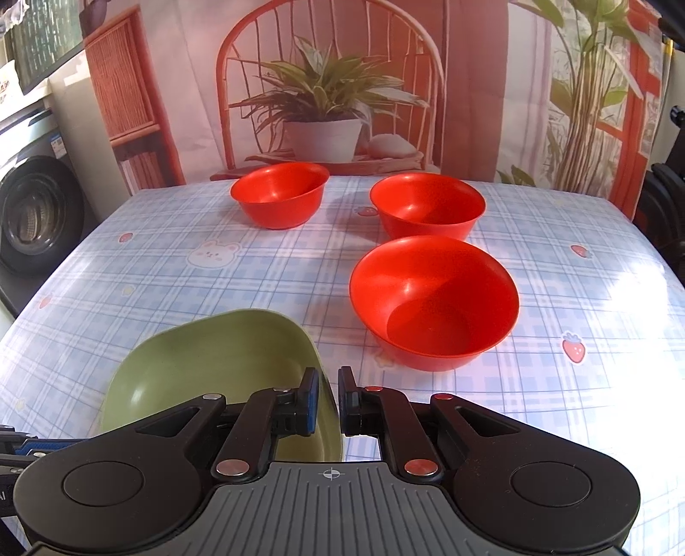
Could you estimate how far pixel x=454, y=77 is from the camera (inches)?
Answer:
16.6
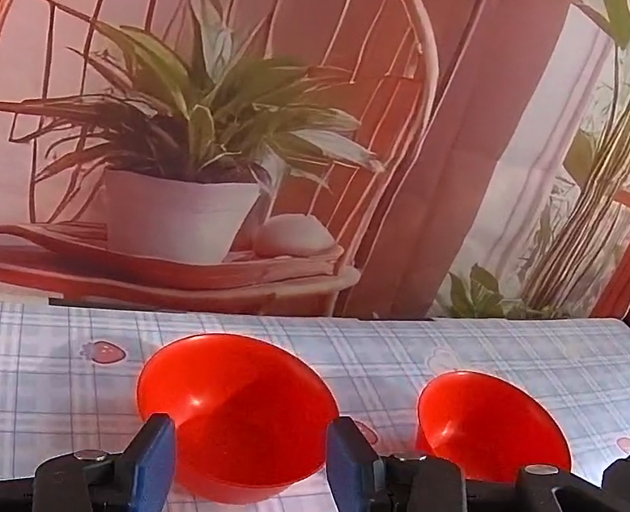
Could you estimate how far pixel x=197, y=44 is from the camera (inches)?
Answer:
16.7
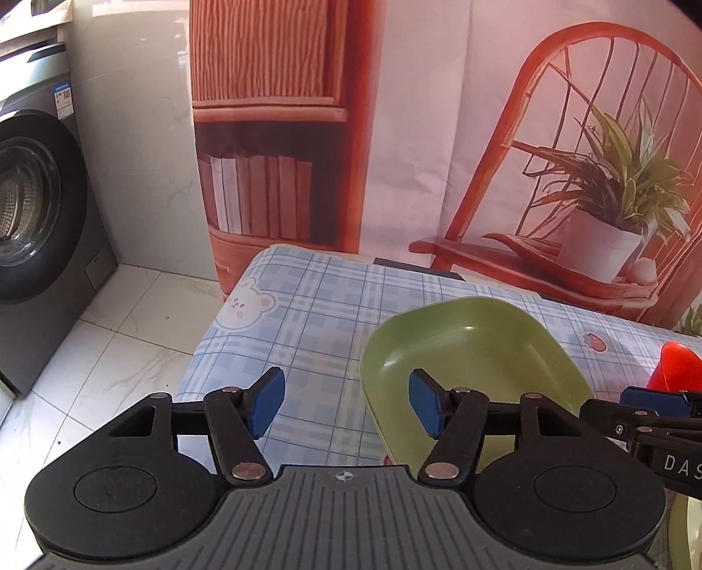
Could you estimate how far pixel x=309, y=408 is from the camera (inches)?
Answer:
7.0
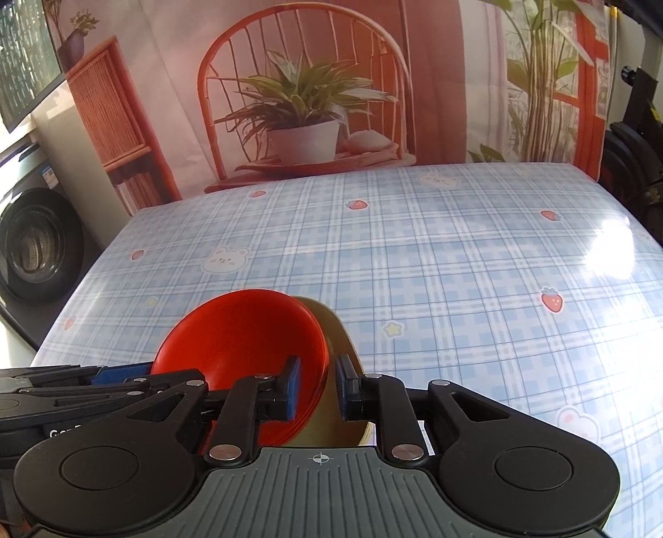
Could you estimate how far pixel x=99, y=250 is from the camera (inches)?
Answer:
51.2
